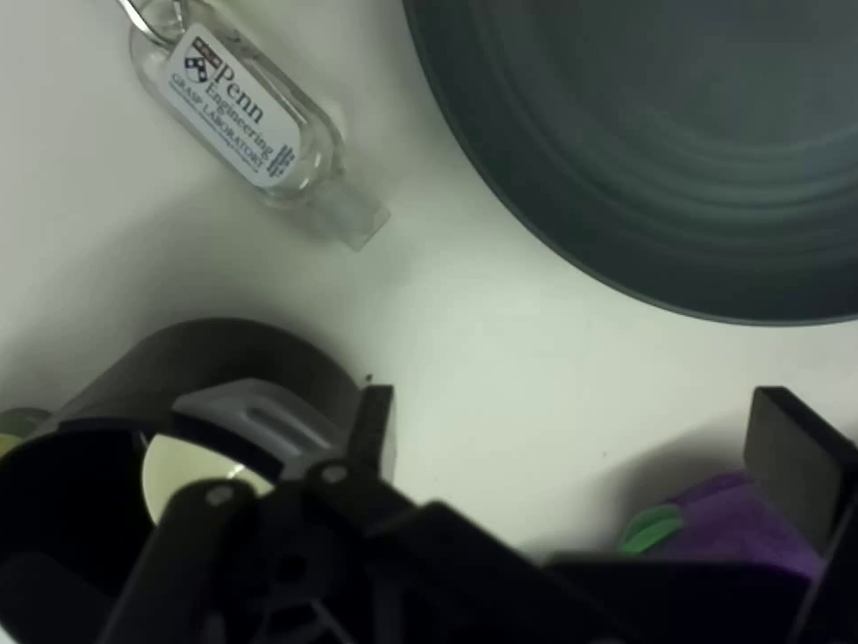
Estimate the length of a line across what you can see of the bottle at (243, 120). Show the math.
Actual size ≈ 3.4 cm
Edge pixels: (213, 152), (286, 76)
Size in the image = √((286 - 213)² + (152 - 76)²) = 105 px
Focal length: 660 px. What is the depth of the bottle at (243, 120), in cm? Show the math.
Depth = focal length · actual size / size in the image = 660 · 3.4 / 105 = 21.4 cm
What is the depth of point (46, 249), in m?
0.242
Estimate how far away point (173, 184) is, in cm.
23.4
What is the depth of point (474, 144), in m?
0.201
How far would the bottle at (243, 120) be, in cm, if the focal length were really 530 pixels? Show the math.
Depth = focal length · actual size / size in the image = 530 · 3.4 / 105 = 17.2 cm
